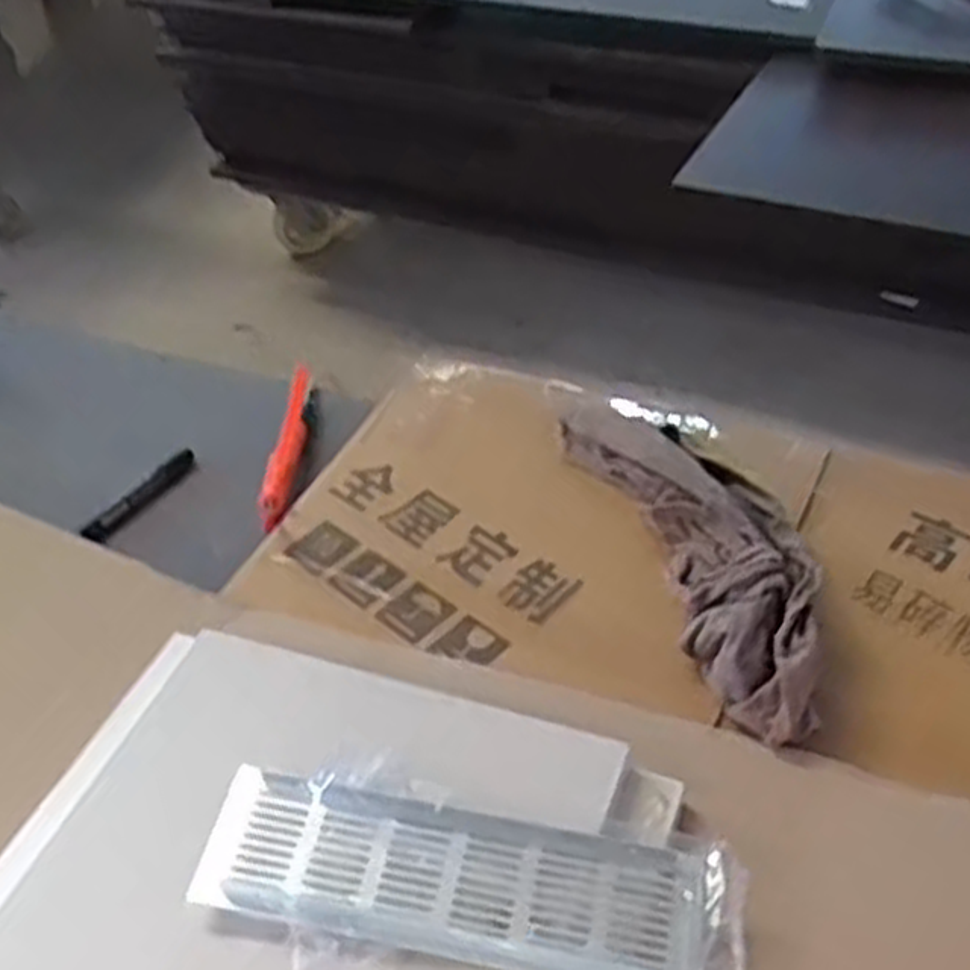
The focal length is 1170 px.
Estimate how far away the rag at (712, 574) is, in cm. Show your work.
Opposite edges: (592, 399), (798, 744)
Physical size ≈ 26.6 cm
Size in the image = √((798 - 592)² + (744 - 399)²) = 402 px
Distance from the camera = focal length · physical size / size in the image = 1170 · 26.6 / 402 = 77.4 cm
